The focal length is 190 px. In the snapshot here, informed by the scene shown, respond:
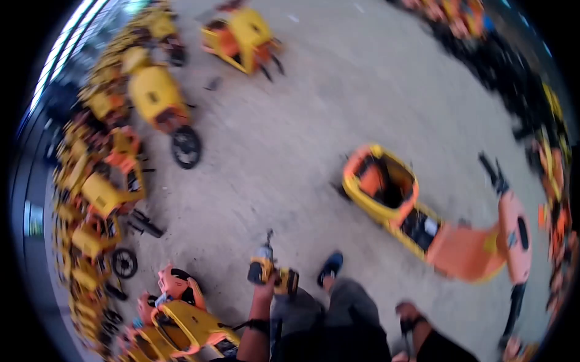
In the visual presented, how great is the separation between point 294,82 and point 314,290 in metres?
1.528

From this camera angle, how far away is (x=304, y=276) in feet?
3.658

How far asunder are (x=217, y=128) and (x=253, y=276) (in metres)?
1.231

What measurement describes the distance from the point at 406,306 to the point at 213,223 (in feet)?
4.311

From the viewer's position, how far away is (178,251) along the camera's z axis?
132.4 cm

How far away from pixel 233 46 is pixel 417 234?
231.6 cm

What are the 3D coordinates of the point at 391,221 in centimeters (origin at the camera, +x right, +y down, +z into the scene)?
(57.1, 22.6, 93.6)

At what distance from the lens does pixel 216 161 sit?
1388 mm

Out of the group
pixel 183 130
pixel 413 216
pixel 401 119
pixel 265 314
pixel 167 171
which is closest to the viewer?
pixel 265 314

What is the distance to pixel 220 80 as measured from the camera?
57.64 inches

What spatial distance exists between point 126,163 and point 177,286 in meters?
1.386

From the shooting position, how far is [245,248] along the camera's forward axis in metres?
1.234

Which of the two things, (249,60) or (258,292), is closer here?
(258,292)

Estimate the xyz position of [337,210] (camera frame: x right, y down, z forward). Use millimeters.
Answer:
(310, 194, 1200)

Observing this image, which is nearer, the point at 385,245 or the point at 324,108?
the point at 385,245

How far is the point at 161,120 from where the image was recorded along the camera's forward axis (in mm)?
1068

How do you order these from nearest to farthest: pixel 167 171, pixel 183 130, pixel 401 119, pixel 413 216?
pixel 413 216 < pixel 401 119 < pixel 183 130 < pixel 167 171

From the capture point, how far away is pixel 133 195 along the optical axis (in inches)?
49.41

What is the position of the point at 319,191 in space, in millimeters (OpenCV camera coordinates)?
(195, 69, 1245)

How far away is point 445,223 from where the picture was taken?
0.819 m

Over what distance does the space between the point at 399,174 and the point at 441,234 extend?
1.561 feet

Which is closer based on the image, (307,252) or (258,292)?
(258,292)

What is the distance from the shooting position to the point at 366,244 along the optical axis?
3.582 ft
